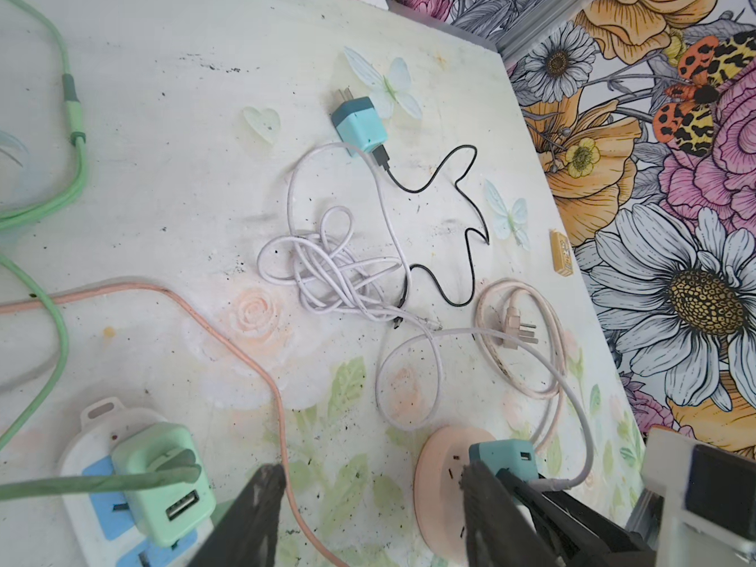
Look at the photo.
**Question:** What side-to-side motion aligns the claw with the green adapter at x=168, y=511?
**Answer:** left: 82 mm

**Question:** How far away along the pointing direction is the green adapter at x=168, y=511 from the gripper fingertips?
**Answer:** 37 mm

**Question:** In camera terms, does the TCP go up or down to point at the green adapter at x=168, y=511?
**Answer:** down

